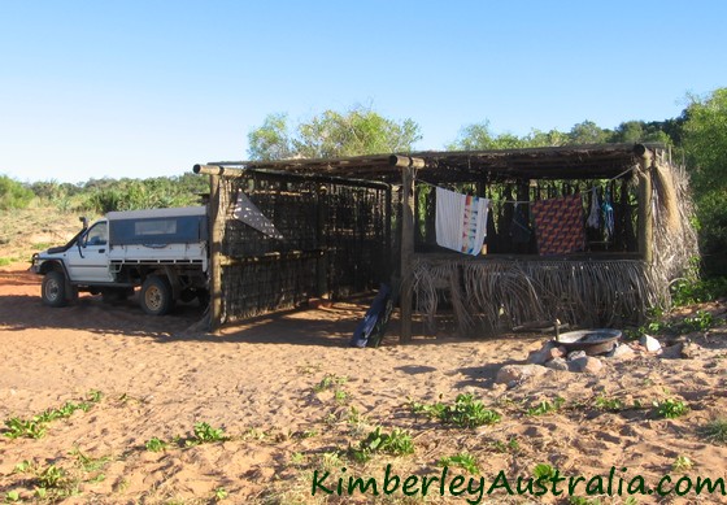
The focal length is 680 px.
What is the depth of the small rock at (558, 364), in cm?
706.2
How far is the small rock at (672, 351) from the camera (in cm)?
732.8
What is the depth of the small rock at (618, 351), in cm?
738.9
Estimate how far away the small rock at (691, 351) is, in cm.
722.7
